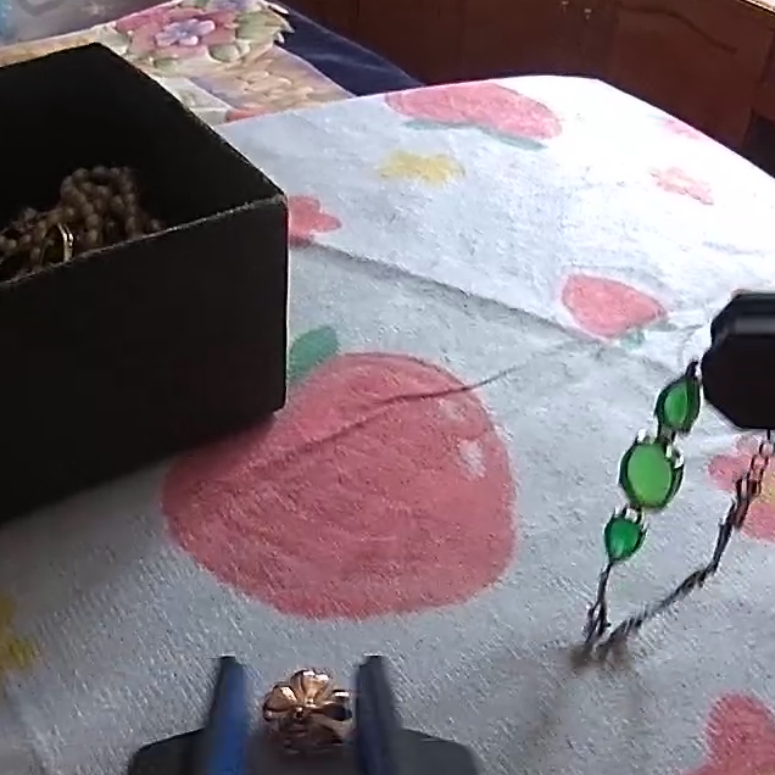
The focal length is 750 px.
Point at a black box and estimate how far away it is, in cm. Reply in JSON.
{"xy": [110, 383], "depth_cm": 14.0}
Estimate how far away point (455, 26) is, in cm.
140.7
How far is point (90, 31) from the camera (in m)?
1.11
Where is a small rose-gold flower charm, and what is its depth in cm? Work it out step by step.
Pixel: (307, 717)
Endpoints: (304, 668), (310, 752)
Span in the image = sqrt((310 - 304)**2 + (752 - 668)**2) = 84 px
Actual span ~ 1.5 cm
Depth = focal length * actual span / span in the image = 750 * 1.5 / 84 = 13.4 cm
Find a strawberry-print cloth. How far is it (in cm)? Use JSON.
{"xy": [329, 519], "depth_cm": 15.6}
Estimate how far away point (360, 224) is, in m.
0.23
